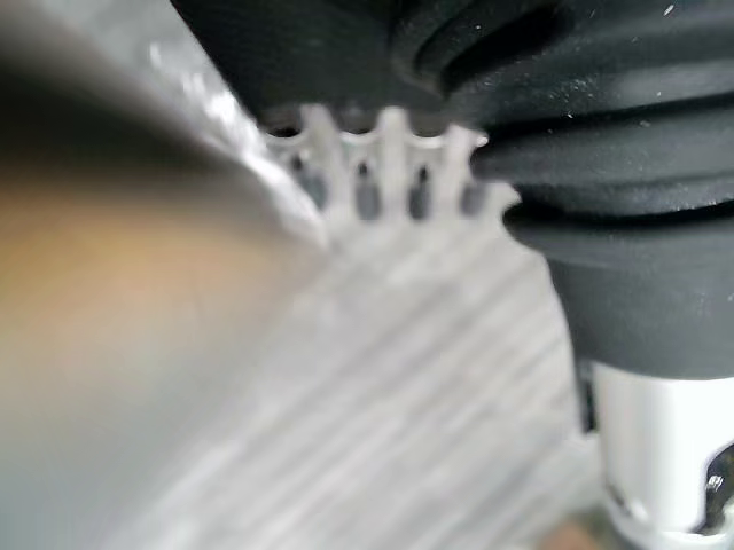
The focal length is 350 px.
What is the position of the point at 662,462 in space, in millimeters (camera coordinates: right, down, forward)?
(63, 39, 77)

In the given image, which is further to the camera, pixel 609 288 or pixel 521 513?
pixel 521 513

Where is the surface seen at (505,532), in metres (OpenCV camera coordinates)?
(0.298, 0.579, 0.816)

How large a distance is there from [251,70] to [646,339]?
0.317 feet

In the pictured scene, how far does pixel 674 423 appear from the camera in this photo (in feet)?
0.22

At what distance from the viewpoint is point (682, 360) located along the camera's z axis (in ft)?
0.20

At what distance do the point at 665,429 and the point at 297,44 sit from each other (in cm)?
10.7

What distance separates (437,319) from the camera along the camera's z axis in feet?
2.15

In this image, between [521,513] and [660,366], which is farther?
[521,513]

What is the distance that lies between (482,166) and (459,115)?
1.2 centimetres

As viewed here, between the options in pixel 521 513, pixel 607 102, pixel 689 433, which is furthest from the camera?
pixel 521 513

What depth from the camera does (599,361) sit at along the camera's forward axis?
2.94 inches

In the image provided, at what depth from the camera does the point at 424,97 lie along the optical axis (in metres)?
0.09

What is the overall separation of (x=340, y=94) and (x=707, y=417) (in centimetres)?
9.8

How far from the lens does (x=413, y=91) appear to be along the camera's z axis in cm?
8.5

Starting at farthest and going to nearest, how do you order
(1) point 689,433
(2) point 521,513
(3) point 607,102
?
(2) point 521,513, (1) point 689,433, (3) point 607,102

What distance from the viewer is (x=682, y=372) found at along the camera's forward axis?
0.06m

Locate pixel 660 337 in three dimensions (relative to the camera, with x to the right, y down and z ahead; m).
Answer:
(0.050, 0.009, 0.061)

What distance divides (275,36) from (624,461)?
0.12 m

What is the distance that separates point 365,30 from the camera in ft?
0.21

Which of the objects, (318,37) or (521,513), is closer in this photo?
(318,37)

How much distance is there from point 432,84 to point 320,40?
0.077ft

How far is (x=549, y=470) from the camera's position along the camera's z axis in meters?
0.82
